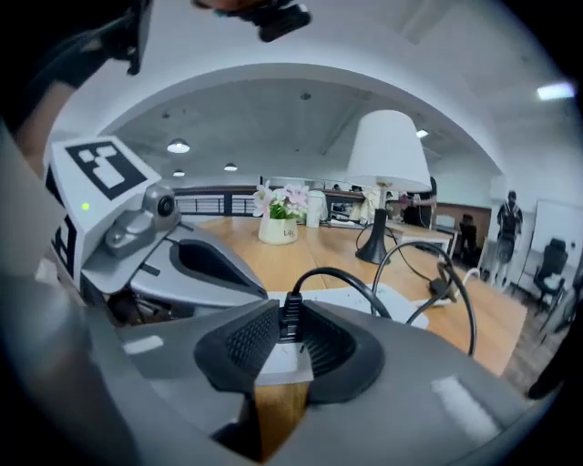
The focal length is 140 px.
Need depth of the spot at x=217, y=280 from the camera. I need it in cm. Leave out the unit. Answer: 9.6
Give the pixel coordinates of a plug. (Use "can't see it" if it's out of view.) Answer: x=290, y=318
